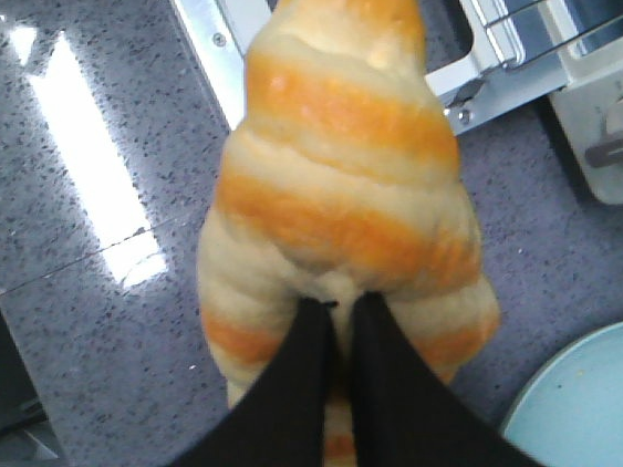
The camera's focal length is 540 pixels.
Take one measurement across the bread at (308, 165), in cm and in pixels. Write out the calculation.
Actual size: about 5.5 cm
Edges: (221, 175), (457, 149)
Size in pixels = sqrt((457 - 221)^2 + (175 - 149)^2) = 237 px
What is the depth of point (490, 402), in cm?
30.2
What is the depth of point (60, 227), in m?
0.26
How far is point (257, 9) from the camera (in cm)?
25.0
